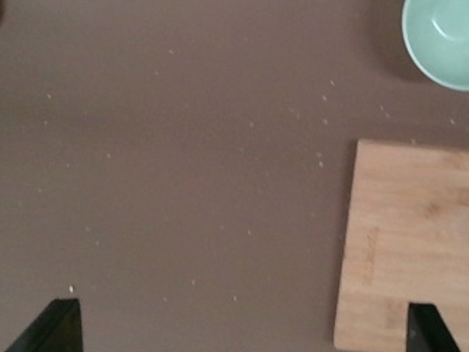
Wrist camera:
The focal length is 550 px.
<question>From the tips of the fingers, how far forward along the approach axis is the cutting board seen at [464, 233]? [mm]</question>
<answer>Roughly 375 millimeters.</answer>
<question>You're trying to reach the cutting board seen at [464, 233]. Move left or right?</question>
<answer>Right.</answer>
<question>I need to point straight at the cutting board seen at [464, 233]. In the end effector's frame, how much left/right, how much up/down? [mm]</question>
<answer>Right by 192 millimeters / down by 103 millimeters.</answer>
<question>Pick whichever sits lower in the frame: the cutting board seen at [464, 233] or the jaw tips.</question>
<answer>The jaw tips.</answer>
